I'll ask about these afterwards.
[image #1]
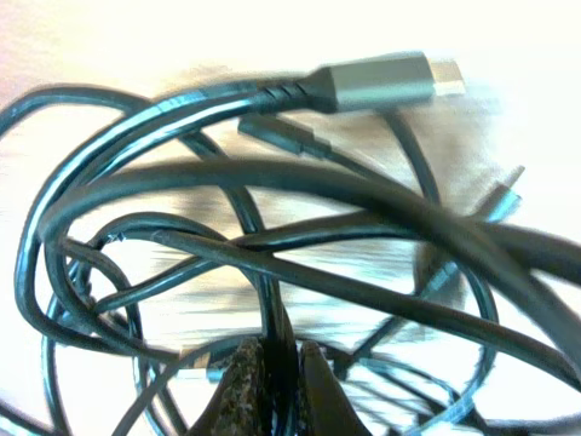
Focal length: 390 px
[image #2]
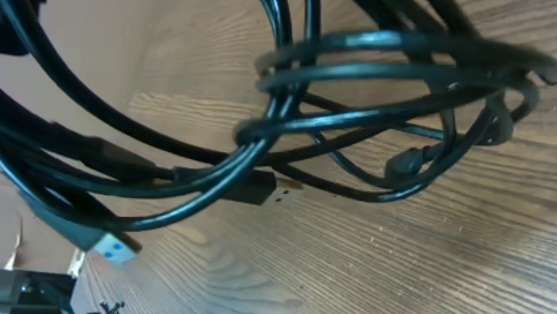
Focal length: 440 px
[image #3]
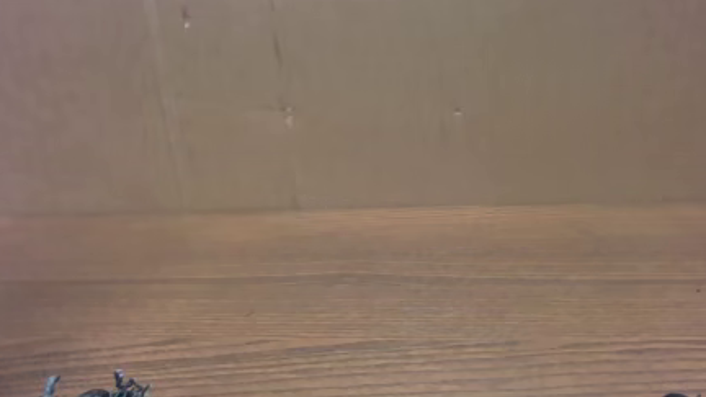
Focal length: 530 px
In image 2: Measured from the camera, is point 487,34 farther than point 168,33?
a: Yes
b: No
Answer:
b
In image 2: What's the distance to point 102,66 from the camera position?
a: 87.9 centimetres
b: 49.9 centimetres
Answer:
a
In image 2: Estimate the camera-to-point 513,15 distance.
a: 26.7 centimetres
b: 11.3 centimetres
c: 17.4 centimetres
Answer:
a
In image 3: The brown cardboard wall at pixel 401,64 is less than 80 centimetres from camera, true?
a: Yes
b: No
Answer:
a
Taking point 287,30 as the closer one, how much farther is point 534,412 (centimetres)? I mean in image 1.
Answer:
2.4 centimetres.
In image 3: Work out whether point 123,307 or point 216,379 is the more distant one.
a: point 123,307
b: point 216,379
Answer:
a
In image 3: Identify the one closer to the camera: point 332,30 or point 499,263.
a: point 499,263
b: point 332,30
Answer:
a
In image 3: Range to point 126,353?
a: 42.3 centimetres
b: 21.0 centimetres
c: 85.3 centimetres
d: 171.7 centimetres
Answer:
a
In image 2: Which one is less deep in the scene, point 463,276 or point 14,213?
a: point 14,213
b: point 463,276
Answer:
b
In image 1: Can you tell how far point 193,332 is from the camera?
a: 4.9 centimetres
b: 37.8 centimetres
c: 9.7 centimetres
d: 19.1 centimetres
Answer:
d
